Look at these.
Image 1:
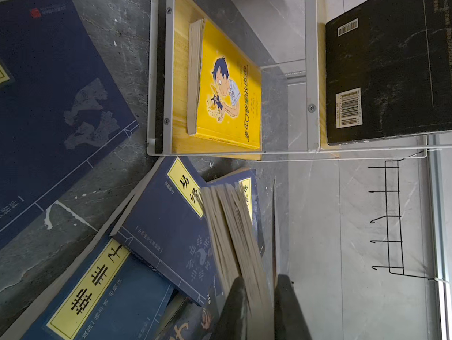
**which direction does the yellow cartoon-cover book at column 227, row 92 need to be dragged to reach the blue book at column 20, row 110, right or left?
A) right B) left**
B) left

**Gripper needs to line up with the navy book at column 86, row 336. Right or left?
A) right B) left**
B) left

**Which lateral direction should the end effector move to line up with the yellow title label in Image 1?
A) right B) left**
B) left

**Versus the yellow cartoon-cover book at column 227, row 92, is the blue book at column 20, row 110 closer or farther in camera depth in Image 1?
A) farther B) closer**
B) closer

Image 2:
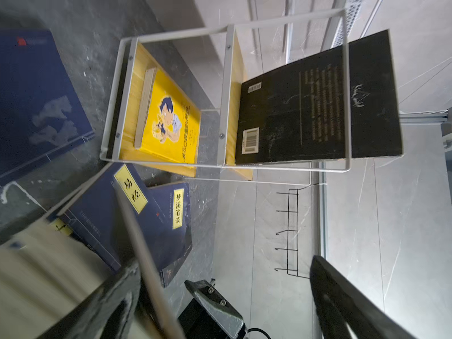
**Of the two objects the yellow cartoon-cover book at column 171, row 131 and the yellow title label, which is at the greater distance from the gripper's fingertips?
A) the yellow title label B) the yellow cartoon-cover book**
B) the yellow cartoon-cover book

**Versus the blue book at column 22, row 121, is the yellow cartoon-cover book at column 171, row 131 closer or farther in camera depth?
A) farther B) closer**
A) farther

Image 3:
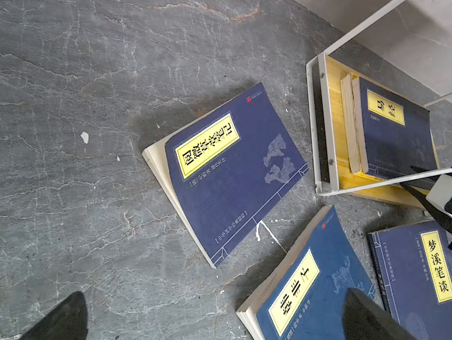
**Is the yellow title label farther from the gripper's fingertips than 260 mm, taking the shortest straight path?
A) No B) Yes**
A) No

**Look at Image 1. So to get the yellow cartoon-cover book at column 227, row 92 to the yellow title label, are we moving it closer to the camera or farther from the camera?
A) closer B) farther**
A) closer

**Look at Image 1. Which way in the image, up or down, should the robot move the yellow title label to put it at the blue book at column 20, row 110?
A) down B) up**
B) up

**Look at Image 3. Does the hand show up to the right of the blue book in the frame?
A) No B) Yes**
A) No

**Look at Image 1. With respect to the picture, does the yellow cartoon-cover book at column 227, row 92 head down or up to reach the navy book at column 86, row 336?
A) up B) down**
B) down

